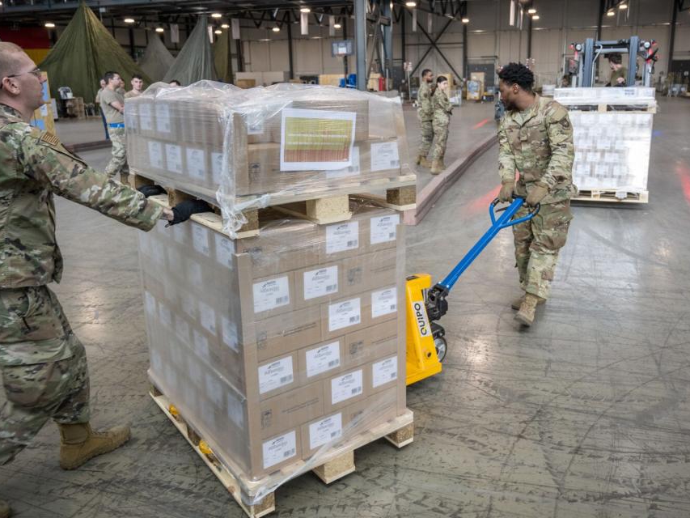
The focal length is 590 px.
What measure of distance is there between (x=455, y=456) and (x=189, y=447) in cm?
139

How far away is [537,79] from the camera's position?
3463cm

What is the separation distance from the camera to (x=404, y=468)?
295cm

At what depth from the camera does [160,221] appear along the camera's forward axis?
305cm

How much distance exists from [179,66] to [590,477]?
79.2 feet

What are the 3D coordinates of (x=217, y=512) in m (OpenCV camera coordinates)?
(-0.57, 1.14, 2.65)

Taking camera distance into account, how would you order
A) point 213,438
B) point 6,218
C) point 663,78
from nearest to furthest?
point 6,218
point 213,438
point 663,78

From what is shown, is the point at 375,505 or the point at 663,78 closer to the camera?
the point at 375,505

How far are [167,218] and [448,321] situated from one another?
9.23 feet

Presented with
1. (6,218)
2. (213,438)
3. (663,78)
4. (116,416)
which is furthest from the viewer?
(663,78)

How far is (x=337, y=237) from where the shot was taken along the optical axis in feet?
8.72

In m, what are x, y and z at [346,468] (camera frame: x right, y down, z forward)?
(0.01, 1.00, 2.86)

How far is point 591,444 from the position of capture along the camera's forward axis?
3.13 m

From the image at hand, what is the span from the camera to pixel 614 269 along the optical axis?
5.91m

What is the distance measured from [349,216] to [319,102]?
1.66 ft

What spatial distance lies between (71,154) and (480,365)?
2.82m

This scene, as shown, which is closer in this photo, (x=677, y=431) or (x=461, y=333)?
(x=677, y=431)

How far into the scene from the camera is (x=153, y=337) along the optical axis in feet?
11.5

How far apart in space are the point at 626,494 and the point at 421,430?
1023mm

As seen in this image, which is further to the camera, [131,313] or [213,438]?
[131,313]

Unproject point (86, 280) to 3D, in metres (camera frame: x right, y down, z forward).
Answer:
(-2.53, 0.21, 5.77)

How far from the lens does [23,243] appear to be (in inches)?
97.2

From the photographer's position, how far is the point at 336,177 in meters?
2.60
